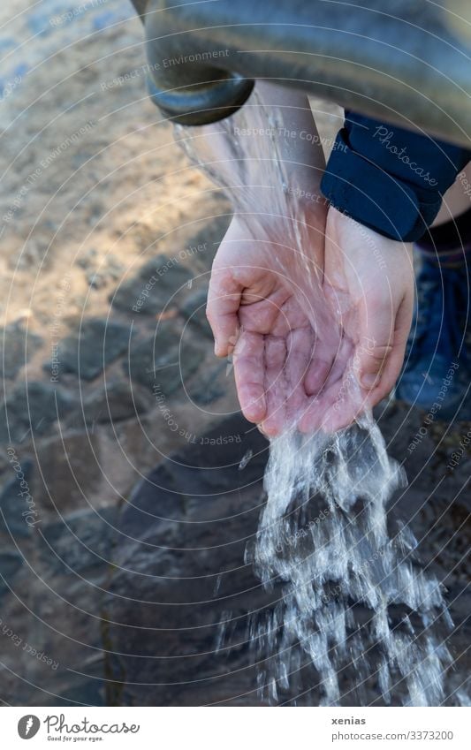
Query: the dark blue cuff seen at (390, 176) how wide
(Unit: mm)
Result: 90
